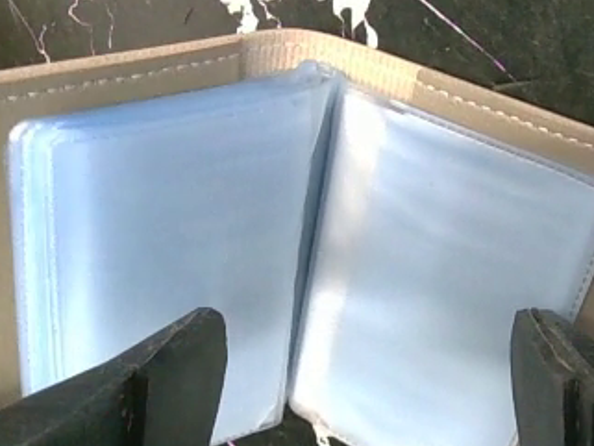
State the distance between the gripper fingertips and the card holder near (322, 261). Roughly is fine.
1 in
